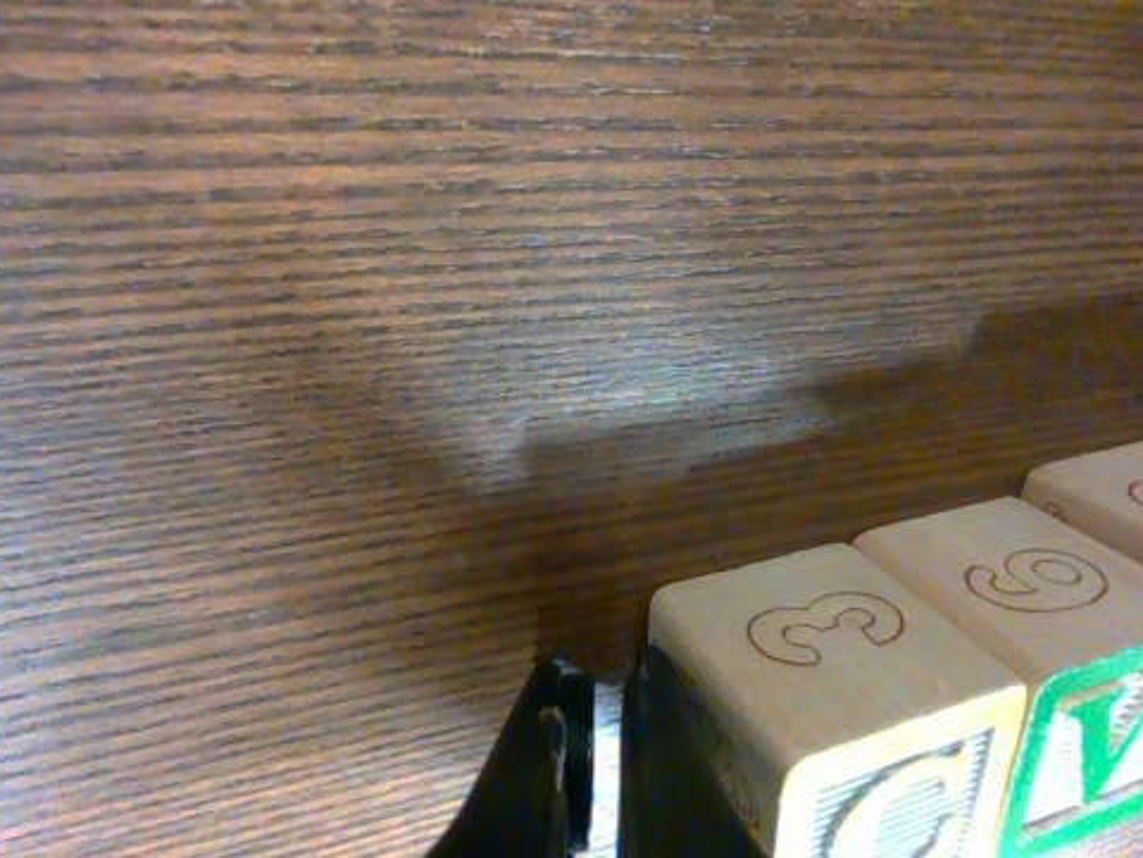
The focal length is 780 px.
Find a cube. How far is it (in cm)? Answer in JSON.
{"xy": [858, 706], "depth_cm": 7.6}
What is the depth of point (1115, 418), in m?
0.116
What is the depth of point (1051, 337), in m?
0.105
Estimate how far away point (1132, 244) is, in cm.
10.4
